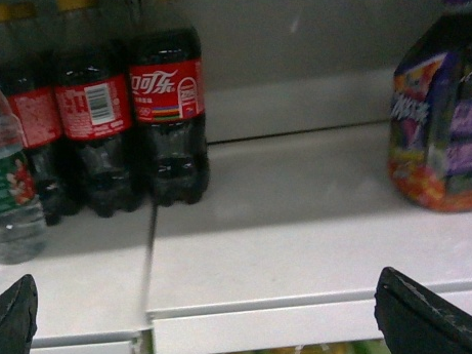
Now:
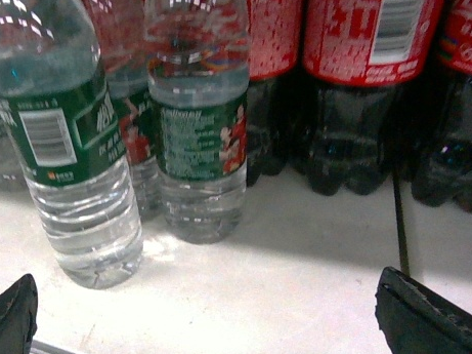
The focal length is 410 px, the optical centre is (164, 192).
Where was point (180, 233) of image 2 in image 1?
[3, 261]
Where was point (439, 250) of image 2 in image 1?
[168, 227]
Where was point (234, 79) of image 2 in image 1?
[7, 143]
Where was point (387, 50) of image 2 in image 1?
[100, 116]
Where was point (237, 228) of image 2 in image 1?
[45, 248]
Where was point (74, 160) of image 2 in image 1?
out of view
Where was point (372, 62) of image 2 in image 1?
[94, 123]
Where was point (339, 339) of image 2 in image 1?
[105, 286]
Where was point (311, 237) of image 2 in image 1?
[96, 241]
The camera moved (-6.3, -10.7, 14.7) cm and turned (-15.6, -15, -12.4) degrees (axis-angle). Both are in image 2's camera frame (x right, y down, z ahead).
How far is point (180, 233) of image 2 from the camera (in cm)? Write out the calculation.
In image 1: (3, 261)
Lens distortion: small
Corrected for the turn = (3, 261) rotated by (15.6, 15, 12.4) degrees = (119, 125)
Parallax in y = 125 - 233 = -108 px
Pixels from centre = 125 - 192 = -67 px
Depth = (focal length * move down - pixels from centre * move ahead) / parallax = (410 * (-10.7) - (-67) * 14.7) / (-108) = (-4387 - (-984.9)) / (-108) = -3402.1 / (-108) = 31.5 cm
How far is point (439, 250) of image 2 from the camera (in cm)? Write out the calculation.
In image 1: (168, 227)
Lens distortion: small
Corrected for the turn = (168, 227) rotated by (15.6, 15, 12.4) degrees = (283, 126)
Parallax in x = 283 - 439 = -156 px
Pixels from centre = 283 - 164 = 119 px
Depth = (focal length * move right - pixels from centre * move ahead) / parallax = (410 * (-6.3) - 119 * 14.7) / (-156) = (-2583 - 1749.3) / (-156) = -4332.3 / (-156) = 27.8 cm
